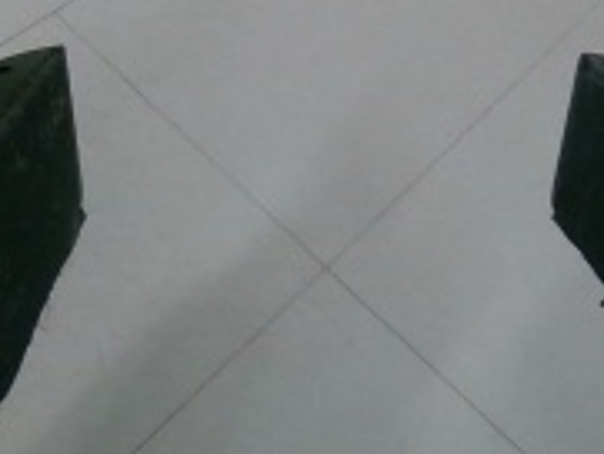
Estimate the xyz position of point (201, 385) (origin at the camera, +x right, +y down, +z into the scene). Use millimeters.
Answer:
(-19, 30, 138)

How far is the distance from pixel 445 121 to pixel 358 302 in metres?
0.05

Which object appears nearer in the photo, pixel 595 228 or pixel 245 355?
pixel 595 228

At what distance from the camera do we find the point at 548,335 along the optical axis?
5.92 inches

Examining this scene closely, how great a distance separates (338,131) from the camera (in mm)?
166

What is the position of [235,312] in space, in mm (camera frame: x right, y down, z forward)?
(-13, 17, 145)

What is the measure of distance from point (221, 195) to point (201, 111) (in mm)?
22

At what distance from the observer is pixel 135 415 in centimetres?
13.5

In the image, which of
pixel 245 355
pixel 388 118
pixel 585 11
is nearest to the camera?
pixel 245 355

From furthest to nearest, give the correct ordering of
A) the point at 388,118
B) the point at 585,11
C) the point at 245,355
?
the point at 585,11 > the point at 388,118 > the point at 245,355

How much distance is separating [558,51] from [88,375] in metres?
0.14

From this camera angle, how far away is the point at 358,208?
15.8 centimetres

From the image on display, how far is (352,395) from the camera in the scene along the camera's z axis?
0.462 ft

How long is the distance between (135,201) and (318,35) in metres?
0.06

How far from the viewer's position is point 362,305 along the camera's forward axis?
0.15 metres

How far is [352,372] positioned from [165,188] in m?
0.05

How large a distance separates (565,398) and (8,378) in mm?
105

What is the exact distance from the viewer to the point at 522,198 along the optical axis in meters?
0.16

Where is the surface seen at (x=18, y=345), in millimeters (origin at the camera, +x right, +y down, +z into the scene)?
(-36, 15, 91)

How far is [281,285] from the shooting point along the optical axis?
14.9 centimetres

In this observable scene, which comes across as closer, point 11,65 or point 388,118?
point 11,65

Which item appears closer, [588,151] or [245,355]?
[588,151]

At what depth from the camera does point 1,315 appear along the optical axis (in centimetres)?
8.5
